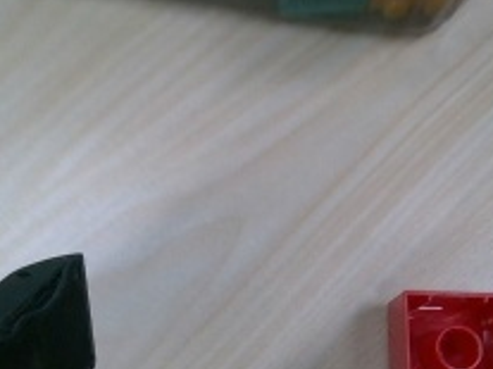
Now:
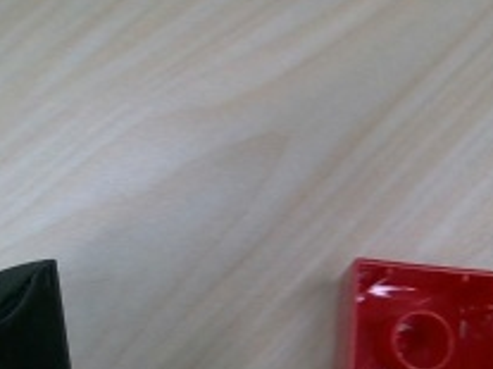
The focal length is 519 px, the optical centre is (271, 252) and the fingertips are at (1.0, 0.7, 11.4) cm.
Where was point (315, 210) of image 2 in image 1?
[268, 279]
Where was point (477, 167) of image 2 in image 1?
[398, 241]
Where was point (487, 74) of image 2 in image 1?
[406, 163]
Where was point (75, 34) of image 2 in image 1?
[75, 137]
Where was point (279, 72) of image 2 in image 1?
[239, 165]
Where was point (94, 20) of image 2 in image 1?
[90, 124]
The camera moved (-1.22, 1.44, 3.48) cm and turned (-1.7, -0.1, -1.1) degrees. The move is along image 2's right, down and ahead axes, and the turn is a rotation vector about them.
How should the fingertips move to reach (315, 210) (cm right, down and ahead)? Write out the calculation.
In image 1: (268, 279)
Lens distortion: small
Corrected for the turn = (268, 279) rotated by (1.7, 0.1, 1.1) degrees = (269, 264)
Shift in y = 264 - 210 = 54 px
Pixels from centre = 264 - 252 = 12 px
Depth = (focal length * move down - pixels from centre * move ahead) / shift = (519 * 1.44 - 12 * 3.48) / 54 = (747.36 - 41.76) / 54 = 705.6 / 54 = 13.1 cm
Right of the camera = (x - centre x) * depth / focal length = (315 - 271) * 13.1 / 519 = 1.1 cm
Down from the camera = (y - centre y) * depth / focal length = (210 - 252) * 13.1 / 519 = -1.1 cm
From the fingertips = (right, down, depth) - fingertips = (1.1, -1.1, 13.1) - (1.0, 0.7, 11.4) = (0.1, -1.8, 1.7) cm
Would the fingertips close on that exact spot? no
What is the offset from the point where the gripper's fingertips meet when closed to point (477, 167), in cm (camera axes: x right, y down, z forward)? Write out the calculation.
In image 1: (398, 241)
Lens distortion: small
Corrected for the turn = (398, 241) rotated by (1.7, 0.1, 1.1) degrees = (399, 228)
Shift in x = 399 - 477 = -78 px
Pixels from centre = 399 - 271 = 128 px
Depth = (focal length * move right - pixels from centre * move ahead) / shift = (519 * (-1.22) - 128 * 3.48) / (-78) = (-633.18 - 445.44) / (-78) = -1078.62 / (-78) = 13.8 cm
Right of the camera = (x - centre x) * depth / focal length = (477 - 271) * 13.8 / 519 = 5.5 cm
Down from the camera = (y - centre y) * depth / focal length = (167 - 252) * 13.8 / 519 = -2.3 cm
From the fingertips = (right, down, depth) - fingertips = (5.5, -2.3, 13.8) - (1.0, 0.7, 11.4) = (4.5, -3.0, 2.4) cm
Would the fingertips close on that exact spot? no
